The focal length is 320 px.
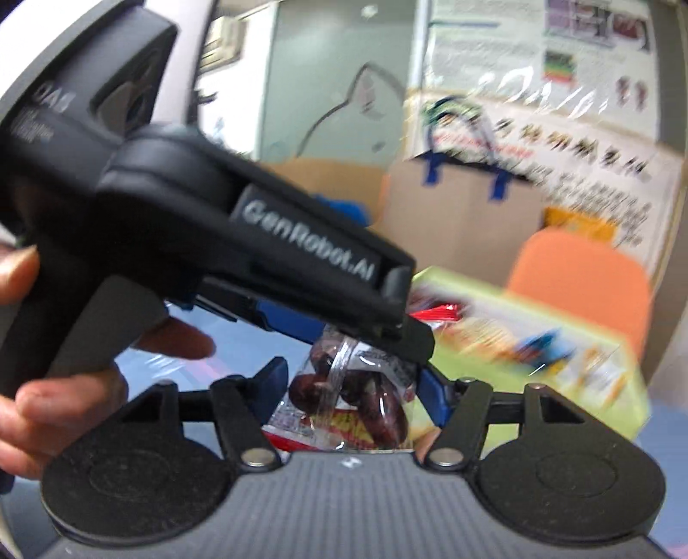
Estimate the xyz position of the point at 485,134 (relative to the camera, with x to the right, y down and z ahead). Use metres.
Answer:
(0.415, -0.484, 0.875)

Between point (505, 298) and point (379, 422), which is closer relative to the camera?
point (379, 422)

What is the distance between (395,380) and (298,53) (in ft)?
5.253

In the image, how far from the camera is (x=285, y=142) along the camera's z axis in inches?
55.23

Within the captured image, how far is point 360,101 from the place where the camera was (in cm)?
112.7

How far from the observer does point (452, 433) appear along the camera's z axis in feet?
0.214

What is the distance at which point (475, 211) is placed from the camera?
29.43 inches

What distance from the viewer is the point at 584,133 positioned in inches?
26.77

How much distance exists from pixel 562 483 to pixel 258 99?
1.805m

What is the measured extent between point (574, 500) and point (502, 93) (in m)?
1.079

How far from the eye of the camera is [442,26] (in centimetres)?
80.3

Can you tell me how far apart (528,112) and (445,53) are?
0.344 meters

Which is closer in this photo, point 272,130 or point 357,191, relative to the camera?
point 357,191

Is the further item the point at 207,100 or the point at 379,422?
the point at 207,100

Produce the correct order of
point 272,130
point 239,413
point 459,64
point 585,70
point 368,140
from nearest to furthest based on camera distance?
1. point 239,413
2. point 585,70
3. point 459,64
4. point 368,140
5. point 272,130

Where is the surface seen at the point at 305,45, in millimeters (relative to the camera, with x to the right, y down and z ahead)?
(-220, -1126, 1176)

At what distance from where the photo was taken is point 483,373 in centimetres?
23.7

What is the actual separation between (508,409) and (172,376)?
31.5cm

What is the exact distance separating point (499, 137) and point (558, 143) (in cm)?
19.3

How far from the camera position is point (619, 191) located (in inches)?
26.14

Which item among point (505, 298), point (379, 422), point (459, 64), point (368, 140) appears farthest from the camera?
point (368, 140)

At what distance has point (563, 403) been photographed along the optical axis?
0.247 ft

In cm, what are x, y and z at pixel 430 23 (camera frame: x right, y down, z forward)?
(26.8, -92.6, 81.9)
